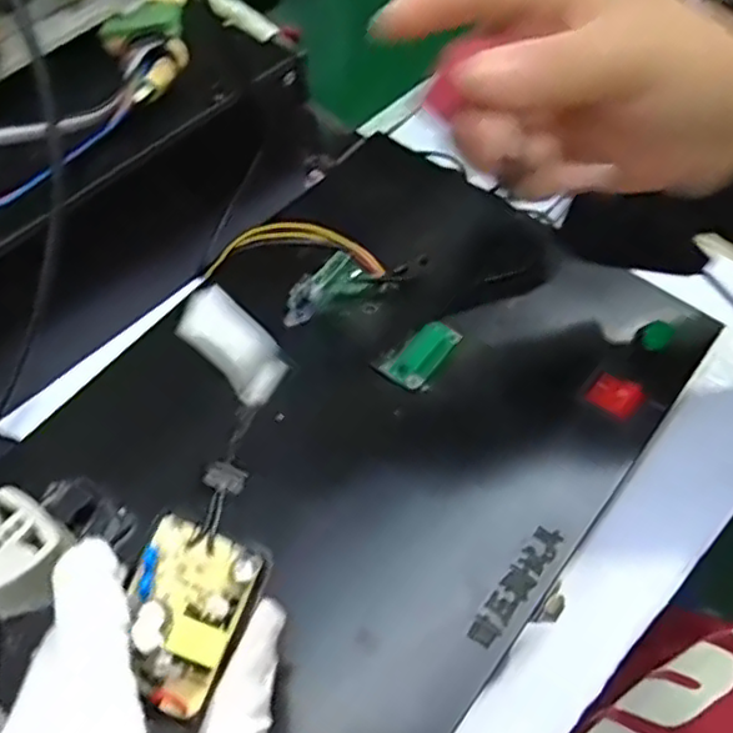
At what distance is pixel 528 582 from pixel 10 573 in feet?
0.679

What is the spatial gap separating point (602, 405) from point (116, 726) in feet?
0.845

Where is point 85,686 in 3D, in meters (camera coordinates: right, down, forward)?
(-0.075, 0.085, 0.201)

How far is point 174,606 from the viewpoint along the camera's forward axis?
233 mm

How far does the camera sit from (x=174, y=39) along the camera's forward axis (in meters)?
0.405

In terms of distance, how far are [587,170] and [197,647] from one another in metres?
0.188

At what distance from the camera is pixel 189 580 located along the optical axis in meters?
0.237

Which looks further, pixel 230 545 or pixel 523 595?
pixel 523 595

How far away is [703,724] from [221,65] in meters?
0.374

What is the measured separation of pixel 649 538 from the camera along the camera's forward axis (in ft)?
1.355

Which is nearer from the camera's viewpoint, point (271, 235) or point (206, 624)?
point (206, 624)

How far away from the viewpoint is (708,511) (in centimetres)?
40.8

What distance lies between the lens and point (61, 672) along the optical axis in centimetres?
20.3

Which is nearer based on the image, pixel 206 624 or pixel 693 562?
pixel 206 624

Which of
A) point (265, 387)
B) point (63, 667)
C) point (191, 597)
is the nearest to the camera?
point (63, 667)

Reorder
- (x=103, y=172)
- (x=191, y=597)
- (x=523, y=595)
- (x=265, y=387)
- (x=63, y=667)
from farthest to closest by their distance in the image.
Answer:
1. (x=103, y=172)
2. (x=523, y=595)
3. (x=265, y=387)
4. (x=191, y=597)
5. (x=63, y=667)

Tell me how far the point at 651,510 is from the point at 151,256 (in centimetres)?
31.3

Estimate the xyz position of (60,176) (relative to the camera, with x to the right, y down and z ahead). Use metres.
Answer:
(-0.141, -0.088, 0.350)

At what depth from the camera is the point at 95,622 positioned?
0.208 m

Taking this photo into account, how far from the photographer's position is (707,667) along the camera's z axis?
0.297m

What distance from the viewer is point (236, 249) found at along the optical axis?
0.392m

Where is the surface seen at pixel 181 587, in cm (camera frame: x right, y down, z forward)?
(-5.8, 6.9, 23.6)

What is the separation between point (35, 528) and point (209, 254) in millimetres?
191
